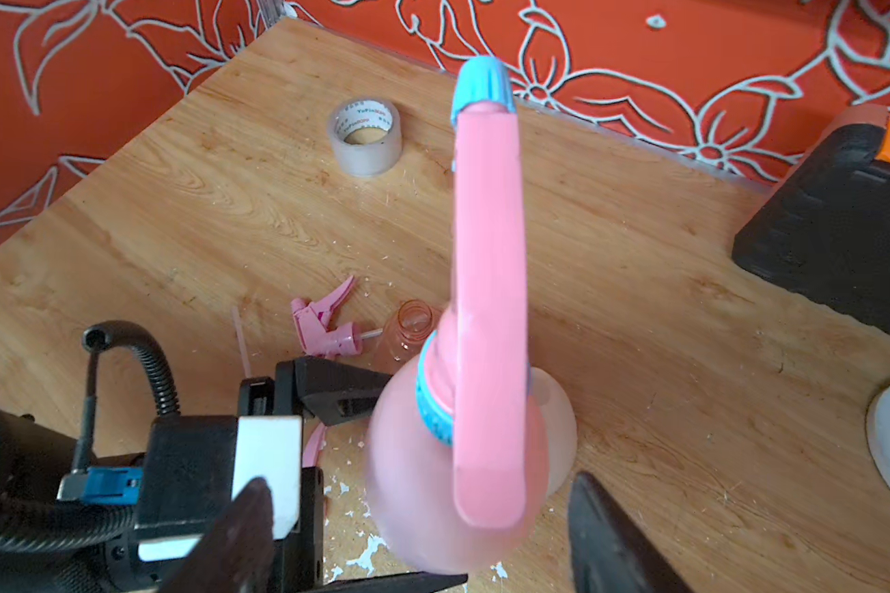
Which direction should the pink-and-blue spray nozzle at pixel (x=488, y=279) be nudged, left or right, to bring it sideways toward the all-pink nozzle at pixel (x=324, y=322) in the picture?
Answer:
Left.
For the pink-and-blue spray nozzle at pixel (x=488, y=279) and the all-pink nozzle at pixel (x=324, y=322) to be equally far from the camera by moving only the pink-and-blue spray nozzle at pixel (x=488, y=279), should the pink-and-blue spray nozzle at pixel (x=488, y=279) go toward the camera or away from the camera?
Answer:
Away from the camera.
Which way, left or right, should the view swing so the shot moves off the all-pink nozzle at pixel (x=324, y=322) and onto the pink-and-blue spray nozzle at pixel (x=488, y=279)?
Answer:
Right.
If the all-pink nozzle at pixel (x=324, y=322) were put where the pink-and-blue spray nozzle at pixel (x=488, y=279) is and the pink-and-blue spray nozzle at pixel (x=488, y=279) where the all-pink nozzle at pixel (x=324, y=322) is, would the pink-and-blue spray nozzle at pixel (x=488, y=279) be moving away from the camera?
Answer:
Yes.
